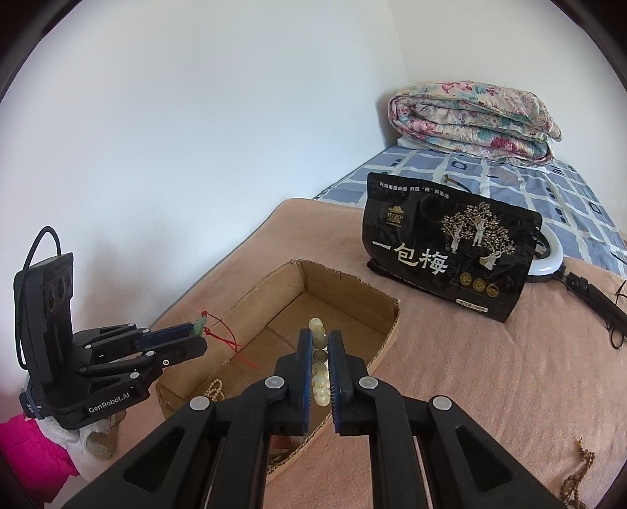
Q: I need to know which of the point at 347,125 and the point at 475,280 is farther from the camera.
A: The point at 347,125.
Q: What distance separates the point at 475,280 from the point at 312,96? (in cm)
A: Roughly 62.0 cm.
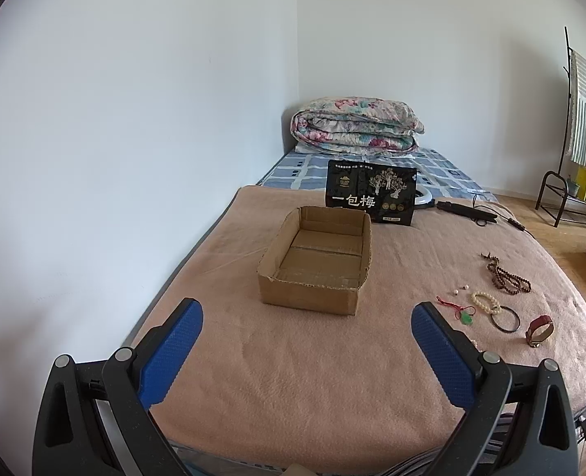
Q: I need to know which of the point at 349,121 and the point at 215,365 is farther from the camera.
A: The point at 349,121.
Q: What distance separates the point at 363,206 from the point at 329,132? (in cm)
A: Roughly 80.7 cm.
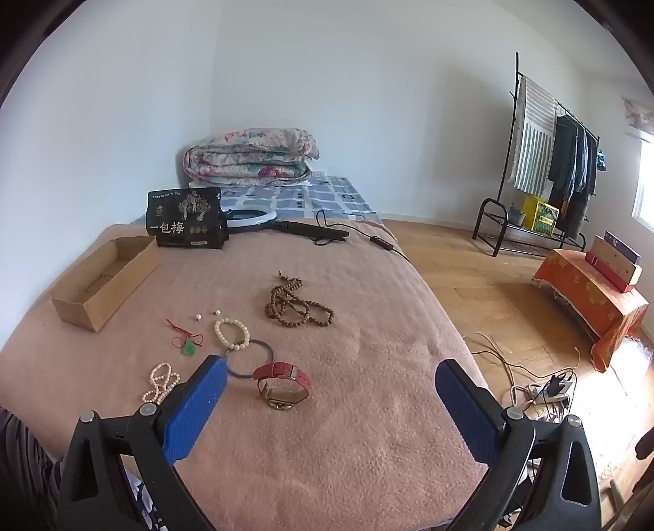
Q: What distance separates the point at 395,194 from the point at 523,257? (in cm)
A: Roughly 122.0 cm.
